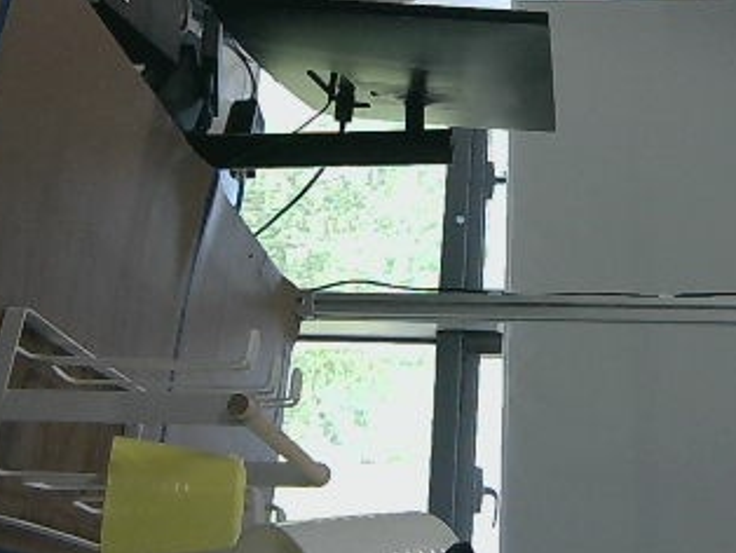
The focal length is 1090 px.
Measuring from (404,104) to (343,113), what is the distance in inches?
2.89

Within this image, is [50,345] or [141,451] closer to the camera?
[141,451]

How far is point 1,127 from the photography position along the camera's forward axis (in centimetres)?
72.5

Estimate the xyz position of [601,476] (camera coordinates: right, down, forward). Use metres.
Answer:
(0.541, 0.464, 2.538)

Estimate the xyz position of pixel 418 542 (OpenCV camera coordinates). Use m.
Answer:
(0.025, 0.127, 0.534)

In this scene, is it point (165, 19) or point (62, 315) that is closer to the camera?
point (62, 315)

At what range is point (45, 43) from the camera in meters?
0.778

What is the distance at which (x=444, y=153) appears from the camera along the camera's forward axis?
1.219 meters

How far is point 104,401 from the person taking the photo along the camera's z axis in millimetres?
702

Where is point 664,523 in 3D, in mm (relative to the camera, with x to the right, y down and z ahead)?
(676, 563, 2491)

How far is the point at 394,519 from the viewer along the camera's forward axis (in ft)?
1.784

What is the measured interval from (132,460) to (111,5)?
448 mm

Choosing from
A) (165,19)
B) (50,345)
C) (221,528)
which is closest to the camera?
(221,528)

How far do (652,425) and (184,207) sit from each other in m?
1.765

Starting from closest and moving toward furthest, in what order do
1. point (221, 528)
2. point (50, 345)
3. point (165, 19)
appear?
point (221, 528) < point (50, 345) < point (165, 19)

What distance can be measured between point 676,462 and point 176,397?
203.2 cm

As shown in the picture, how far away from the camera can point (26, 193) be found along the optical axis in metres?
0.763

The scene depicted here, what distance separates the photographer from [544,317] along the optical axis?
140.0cm

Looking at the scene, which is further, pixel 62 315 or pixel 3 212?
pixel 62 315

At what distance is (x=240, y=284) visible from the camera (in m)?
1.224

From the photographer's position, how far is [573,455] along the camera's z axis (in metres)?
2.560

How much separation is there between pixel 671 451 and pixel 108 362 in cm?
200.0

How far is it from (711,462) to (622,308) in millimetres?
1282
